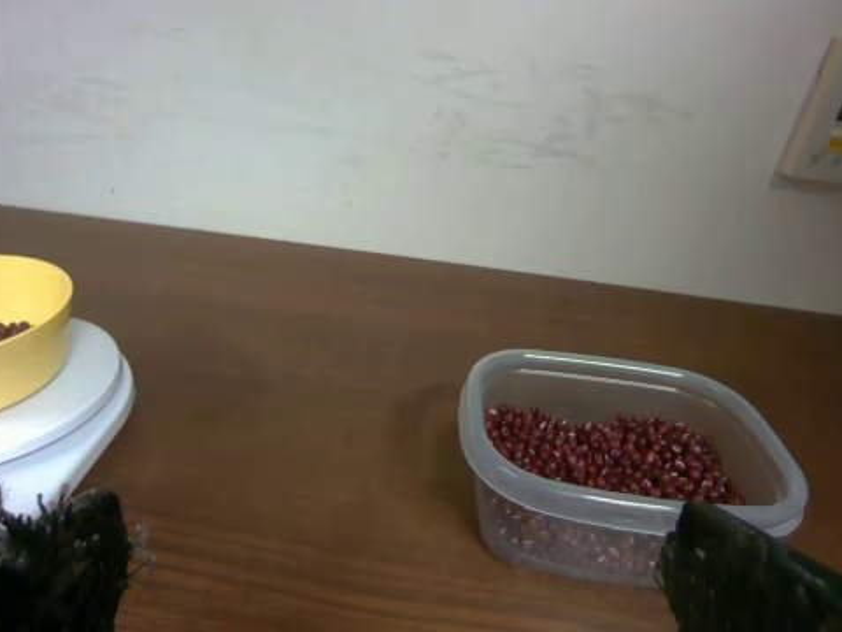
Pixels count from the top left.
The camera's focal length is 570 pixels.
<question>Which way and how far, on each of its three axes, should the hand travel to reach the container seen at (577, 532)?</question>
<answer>Right 79 millimeters, then down 128 millimeters, then forward 125 millimeters</answer>
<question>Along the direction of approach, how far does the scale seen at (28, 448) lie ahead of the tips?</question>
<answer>160 millimeters</answer>
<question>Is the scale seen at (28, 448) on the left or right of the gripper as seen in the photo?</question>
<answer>Left</answer>
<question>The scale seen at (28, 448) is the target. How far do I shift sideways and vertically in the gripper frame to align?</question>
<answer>Left 192 millimeters, then down 110 millimeters</answer>
